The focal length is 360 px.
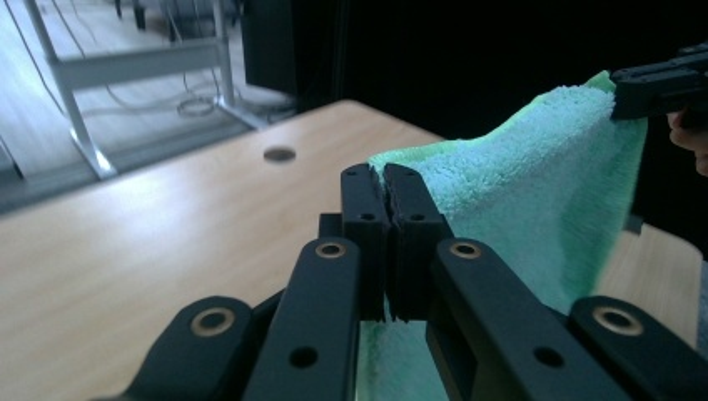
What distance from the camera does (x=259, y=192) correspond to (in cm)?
46.4

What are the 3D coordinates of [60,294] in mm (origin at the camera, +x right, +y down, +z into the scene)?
(-260, 83, 319)

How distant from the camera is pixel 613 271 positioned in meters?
0.40

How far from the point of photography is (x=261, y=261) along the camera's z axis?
0.37 m

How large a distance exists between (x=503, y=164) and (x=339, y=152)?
41.9cm

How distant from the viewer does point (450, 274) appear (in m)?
0.07

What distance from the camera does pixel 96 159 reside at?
149.2 centimetres

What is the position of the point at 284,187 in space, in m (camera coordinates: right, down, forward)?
(-0.091, -0.017, 0.478)

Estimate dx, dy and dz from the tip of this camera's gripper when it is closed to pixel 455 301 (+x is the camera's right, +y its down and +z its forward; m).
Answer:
(0.014, 0.023, -0.041)

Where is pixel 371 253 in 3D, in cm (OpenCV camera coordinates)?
(0.4, 1.2, 8.5)

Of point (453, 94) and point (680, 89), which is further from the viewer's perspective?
point (453, 94)

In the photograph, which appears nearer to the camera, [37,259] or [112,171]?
[37,259]

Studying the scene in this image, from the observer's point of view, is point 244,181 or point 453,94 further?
point 453,94

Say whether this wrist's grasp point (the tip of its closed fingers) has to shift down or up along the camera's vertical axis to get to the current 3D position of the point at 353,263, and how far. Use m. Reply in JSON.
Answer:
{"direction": "down", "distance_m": 0.017}

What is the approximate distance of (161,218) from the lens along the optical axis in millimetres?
410

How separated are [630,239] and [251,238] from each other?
462 mm

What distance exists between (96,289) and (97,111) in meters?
2.02

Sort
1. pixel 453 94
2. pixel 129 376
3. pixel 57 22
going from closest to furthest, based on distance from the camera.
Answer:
pixel 129 376 → pixel 453 94 → pixel 57 22

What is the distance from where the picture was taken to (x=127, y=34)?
2687 millimetres

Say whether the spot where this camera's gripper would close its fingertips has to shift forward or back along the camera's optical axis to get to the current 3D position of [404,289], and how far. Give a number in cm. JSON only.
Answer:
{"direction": "back", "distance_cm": 2.1}

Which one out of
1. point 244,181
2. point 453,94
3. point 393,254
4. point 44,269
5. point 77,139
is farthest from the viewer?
point 77,139

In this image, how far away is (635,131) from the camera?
0.22 metres

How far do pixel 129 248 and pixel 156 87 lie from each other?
2.22 meters

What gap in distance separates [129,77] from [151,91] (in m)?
0.59

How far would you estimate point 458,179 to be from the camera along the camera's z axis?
0.14 meters

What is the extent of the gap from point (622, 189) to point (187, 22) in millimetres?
2882

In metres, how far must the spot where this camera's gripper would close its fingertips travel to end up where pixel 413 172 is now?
0.01
